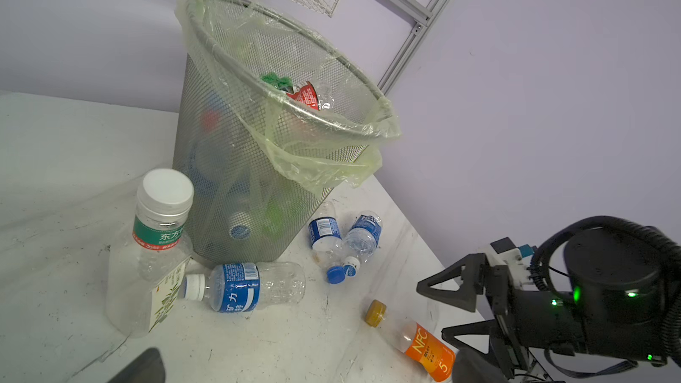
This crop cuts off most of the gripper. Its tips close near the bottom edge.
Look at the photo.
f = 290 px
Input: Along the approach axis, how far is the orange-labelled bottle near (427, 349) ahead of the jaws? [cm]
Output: Measured along the approach axis, the fingertips are short of the orange-labelled bottle near (427, 349) by 25.0 cm.
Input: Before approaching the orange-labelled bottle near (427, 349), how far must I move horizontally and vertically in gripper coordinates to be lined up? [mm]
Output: The in-plane displacement from the gripper axis to the orange-labelled bottle near (427, 349) amounts to 192 mm right and 317 mm down.
